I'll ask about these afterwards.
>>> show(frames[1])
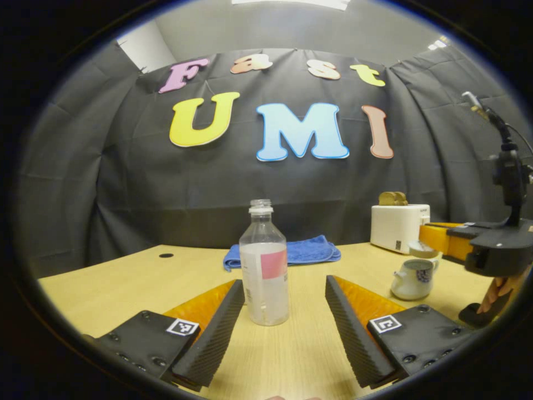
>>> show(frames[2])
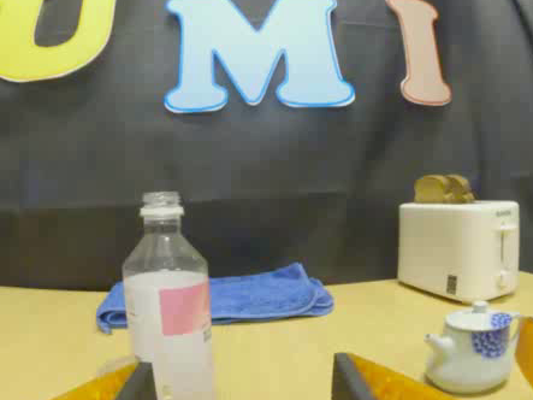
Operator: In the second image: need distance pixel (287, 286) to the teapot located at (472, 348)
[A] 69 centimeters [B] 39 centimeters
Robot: [B]
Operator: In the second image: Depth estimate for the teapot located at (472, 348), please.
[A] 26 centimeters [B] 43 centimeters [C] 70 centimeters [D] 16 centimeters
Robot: [A]
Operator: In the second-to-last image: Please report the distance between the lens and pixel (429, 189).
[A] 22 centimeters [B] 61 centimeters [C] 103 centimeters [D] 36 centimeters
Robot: [B]
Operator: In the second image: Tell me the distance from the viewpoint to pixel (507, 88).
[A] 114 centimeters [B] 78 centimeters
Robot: [B]
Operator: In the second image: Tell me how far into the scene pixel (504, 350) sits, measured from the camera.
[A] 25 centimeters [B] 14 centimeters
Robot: [A]
